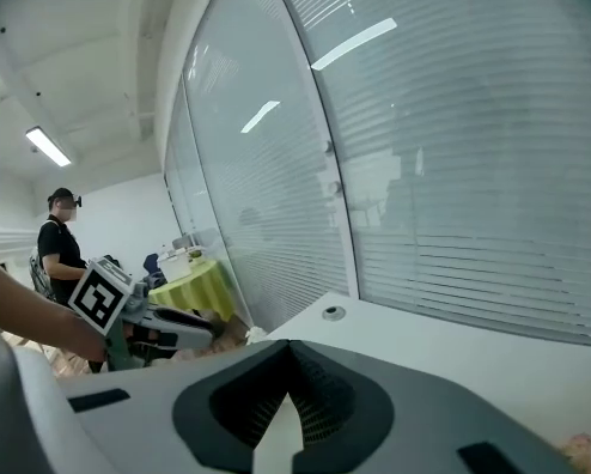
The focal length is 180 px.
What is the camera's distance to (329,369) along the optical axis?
65 millimetres

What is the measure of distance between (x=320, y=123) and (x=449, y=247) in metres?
0.42

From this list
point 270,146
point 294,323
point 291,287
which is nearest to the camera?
point 294,323

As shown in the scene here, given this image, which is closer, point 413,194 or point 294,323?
point 413,194

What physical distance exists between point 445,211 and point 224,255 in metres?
1.48

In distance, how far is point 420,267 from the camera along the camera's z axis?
14.34 inches

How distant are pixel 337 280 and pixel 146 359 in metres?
0.53

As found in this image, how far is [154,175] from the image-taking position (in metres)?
3.59

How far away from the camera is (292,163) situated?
56.4cm

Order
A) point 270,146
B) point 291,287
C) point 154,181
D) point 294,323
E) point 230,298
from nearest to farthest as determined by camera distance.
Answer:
point 294,323 < point 270,146 < point 291,287 < point 230,298 < point 154,181

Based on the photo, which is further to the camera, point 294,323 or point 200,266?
point 200,266

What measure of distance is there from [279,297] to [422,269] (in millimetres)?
732

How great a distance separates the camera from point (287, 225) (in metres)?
0.68

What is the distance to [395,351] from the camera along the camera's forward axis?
295 mm

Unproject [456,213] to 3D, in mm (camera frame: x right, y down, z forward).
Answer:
(310, -52, 284)

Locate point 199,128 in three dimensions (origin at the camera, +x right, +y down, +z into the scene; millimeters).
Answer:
(-657, -763, 1083)

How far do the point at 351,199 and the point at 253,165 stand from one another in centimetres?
47.3

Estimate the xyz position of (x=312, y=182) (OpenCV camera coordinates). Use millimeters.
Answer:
(51, -161, 527)

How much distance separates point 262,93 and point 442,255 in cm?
72.7

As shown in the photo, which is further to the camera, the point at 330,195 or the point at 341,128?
the point at 330,195

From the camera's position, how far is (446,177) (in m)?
0.28

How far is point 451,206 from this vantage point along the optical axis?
288mm

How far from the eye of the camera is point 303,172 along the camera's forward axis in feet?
1.78
